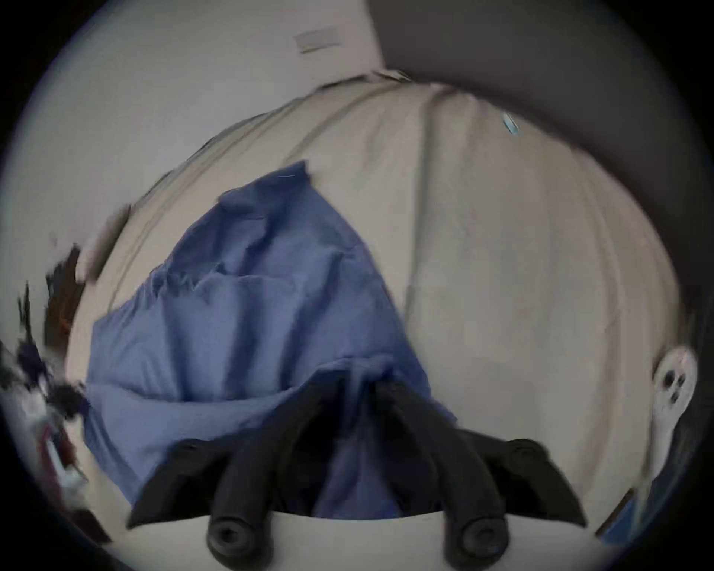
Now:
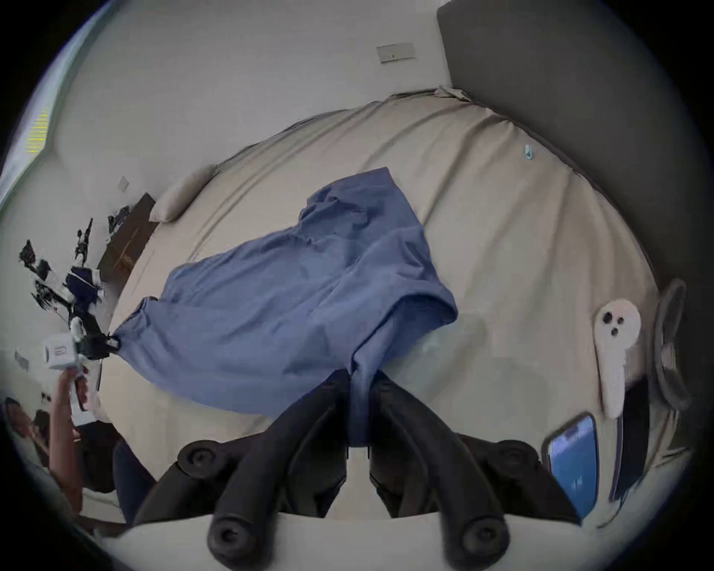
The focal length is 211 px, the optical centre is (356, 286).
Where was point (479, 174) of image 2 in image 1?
[465, 159]
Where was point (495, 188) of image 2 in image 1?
[500, 181]
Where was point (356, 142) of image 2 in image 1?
[269, 143]
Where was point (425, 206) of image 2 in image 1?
[388, 234]
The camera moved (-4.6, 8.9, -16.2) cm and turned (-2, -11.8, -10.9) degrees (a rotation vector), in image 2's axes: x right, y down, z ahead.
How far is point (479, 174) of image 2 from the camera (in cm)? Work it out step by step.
Same point in image 1: (465, 159)
Lens distortion: too large to triangulate
Depth by eye ≈ 31.6 cm
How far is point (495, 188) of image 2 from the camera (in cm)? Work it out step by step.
Same point in image 1: (500, 181)
Lens distortion: too large to triangulate
Depth by eye ≈ 28.8 cm
